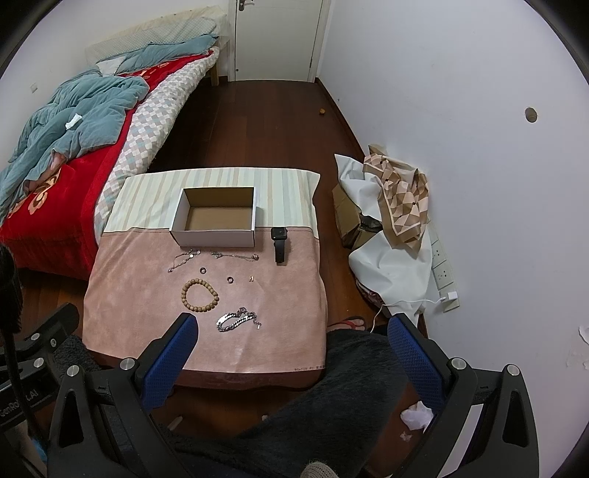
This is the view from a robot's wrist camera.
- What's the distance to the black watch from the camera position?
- About 0.447 meters.
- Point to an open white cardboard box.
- 215,216
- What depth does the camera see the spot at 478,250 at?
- I'd estimate 0.536 meters.
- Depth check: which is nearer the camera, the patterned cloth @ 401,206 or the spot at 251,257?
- The spot at 251,257 is in front.
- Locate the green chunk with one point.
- I can't tell, because I don't see any green chunk.
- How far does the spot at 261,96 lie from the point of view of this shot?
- Looks like 1.619 meters.
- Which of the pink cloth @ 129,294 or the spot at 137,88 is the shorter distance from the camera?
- The pink cloth @ 129,294.
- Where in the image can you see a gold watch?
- I don't see a gold watch.
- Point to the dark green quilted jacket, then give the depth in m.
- I don't see any dark green quilted jacket in this image.
